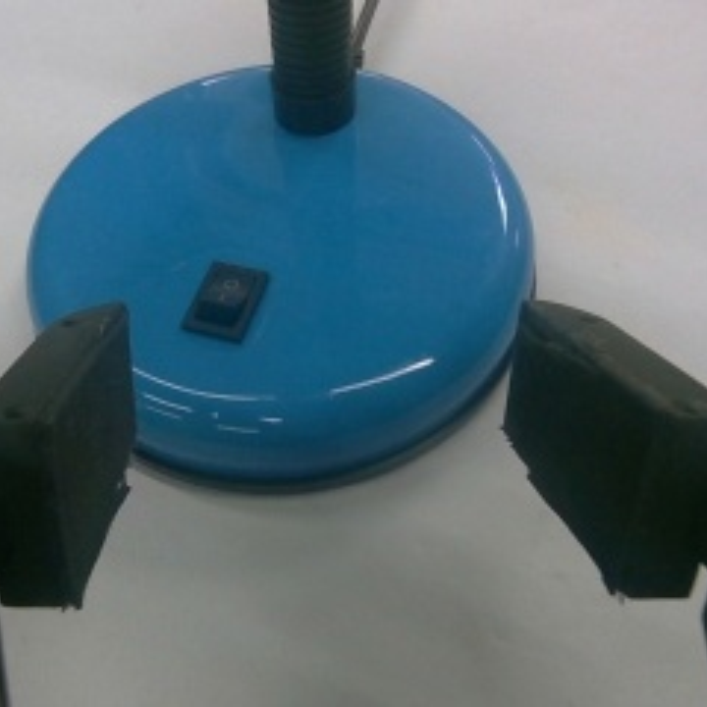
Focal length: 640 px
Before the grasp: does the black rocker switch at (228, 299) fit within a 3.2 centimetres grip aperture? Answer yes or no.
yes
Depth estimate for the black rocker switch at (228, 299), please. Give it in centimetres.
15.4
